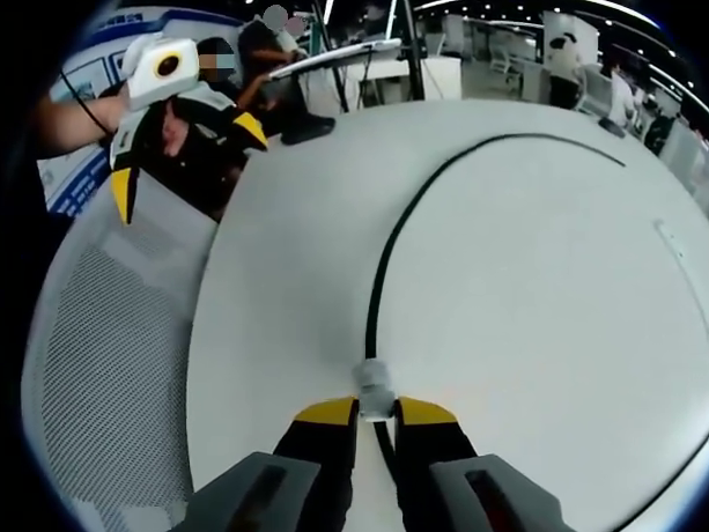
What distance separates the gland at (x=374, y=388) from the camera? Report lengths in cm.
Approximately 10.6 centimetres.
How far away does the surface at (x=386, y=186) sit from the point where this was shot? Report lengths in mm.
The camera is 244 millimetres from the surface at (x=386, y=186).
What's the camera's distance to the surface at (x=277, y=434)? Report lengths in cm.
Approximately 12.1 centimetres.
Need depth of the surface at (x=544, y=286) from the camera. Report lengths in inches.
Estimated at 5.5 inches.
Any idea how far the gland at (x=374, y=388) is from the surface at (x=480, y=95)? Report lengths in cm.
About 387.1 centimetres apart.
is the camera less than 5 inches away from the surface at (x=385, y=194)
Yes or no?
No
